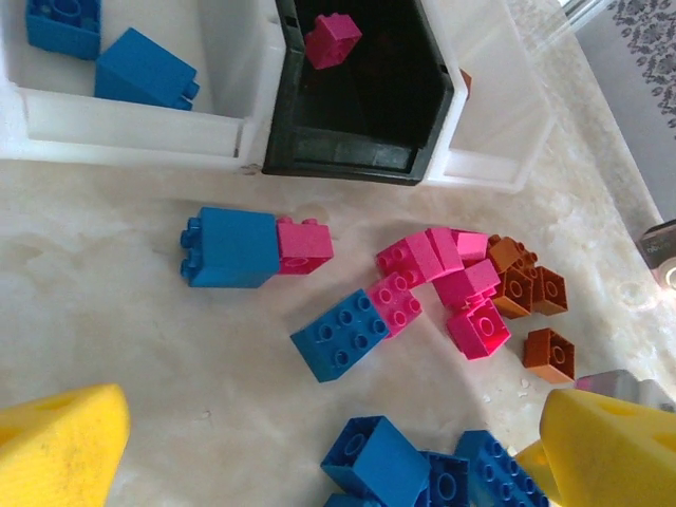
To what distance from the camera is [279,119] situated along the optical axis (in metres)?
0.22

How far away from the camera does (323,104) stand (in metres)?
0.31

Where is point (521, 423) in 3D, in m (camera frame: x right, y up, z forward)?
(0.140, -0.122, 0.302)

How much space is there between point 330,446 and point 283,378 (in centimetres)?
4.4

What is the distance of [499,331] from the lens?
295mm

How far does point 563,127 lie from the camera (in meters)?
0.53

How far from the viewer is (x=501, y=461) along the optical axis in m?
0.25

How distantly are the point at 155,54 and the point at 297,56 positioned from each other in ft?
0.25

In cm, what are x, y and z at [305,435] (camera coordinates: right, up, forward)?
(-1.3, -9.4, 21.8)

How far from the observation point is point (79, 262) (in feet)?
0.63

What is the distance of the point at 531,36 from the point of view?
585 millimetres

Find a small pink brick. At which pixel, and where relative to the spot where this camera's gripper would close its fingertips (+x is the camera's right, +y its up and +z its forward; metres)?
(303, 245), offset (-0.015, 0.040, 0.129)

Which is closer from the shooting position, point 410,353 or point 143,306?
point 143,306

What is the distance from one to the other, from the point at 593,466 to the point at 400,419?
184 mm

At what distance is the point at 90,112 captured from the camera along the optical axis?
0.18m

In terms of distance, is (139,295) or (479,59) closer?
(139,295)

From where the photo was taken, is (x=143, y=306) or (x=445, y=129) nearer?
(x=143, y=306)

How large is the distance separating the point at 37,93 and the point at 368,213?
0.655ft

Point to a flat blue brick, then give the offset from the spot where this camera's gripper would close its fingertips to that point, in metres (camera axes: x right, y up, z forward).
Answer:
(340, 336), offset (0.004, -0.009, 0.134)

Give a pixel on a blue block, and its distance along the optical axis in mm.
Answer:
(230,246), 201 mm
